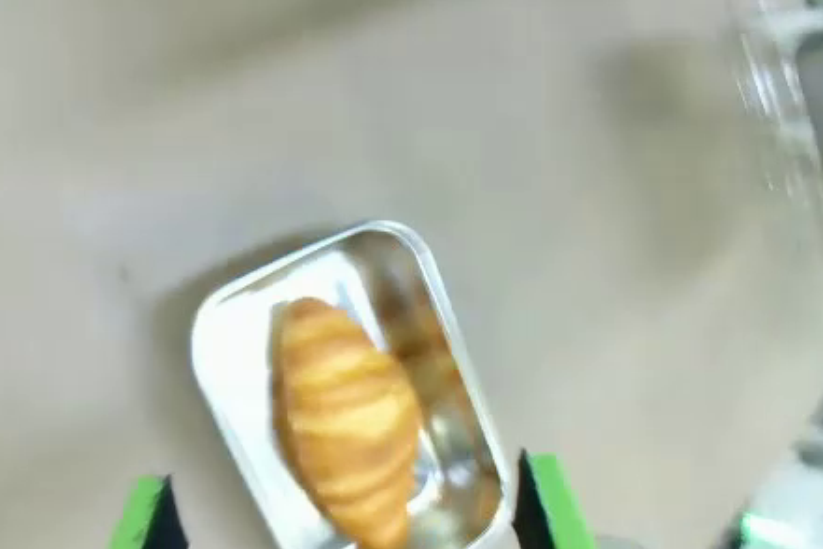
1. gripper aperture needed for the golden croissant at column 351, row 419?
Approx. 0.074 m.
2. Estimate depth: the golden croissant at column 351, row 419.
Approx. 0.332 m.
